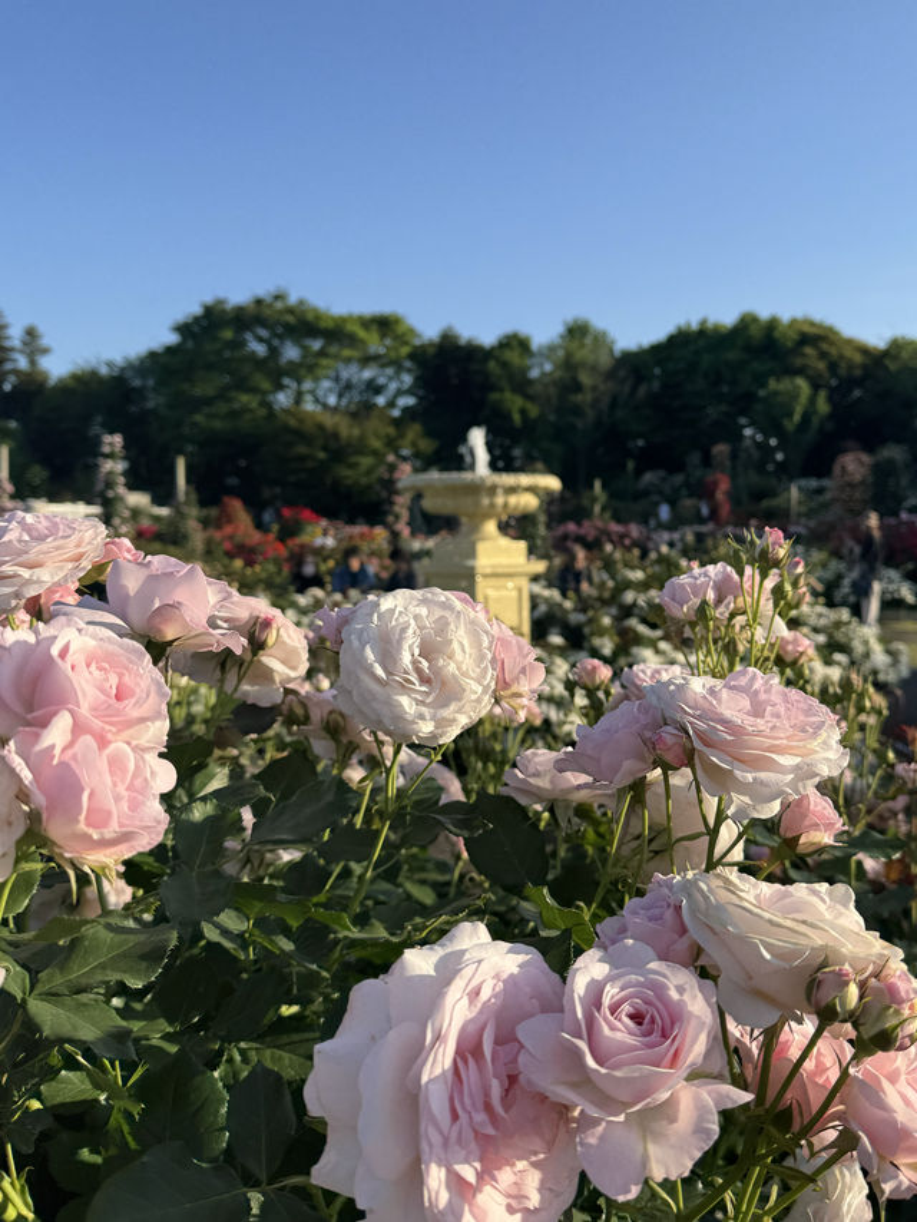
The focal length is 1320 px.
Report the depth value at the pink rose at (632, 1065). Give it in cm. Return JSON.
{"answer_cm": 46.8}
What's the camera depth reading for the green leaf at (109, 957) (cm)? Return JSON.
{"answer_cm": 62.3}
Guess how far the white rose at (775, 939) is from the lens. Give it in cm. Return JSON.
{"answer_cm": 50.1}
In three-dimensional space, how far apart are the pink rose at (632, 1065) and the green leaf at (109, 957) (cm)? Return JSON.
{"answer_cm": 27.4}
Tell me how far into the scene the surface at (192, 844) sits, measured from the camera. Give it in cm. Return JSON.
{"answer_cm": 72.0}
